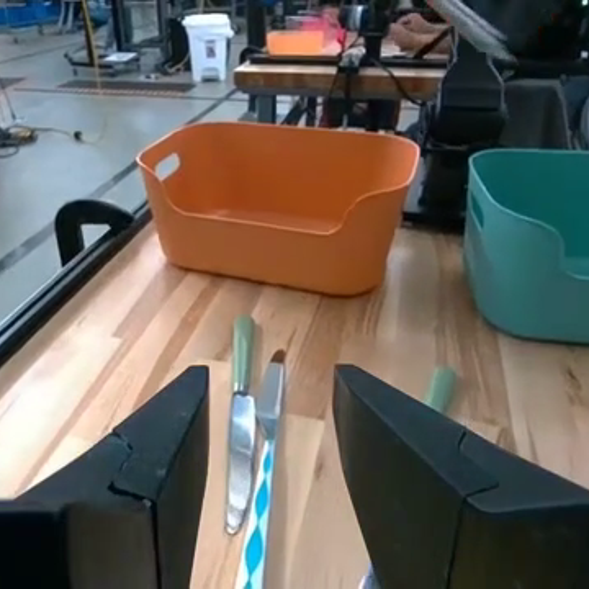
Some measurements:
Along the approach direction, how far must the gripper still advance to reach the loose silverware located at <241, 418>? about 24.9 cm
If the end effector should aim straight at the loose silverware located at <241, 418>, what in-plane move is needed? left 0.1 cm, then down 16.5 cm
